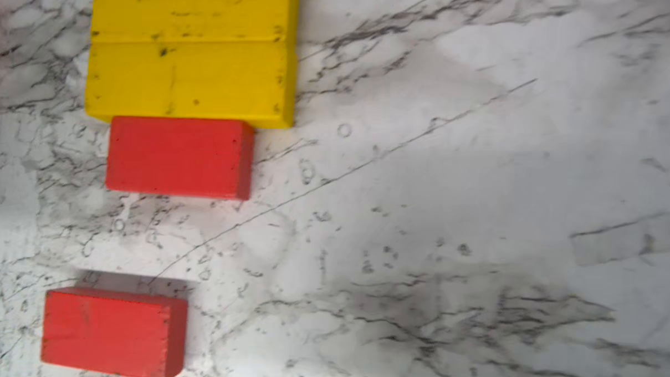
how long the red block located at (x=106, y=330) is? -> approx. 63mm
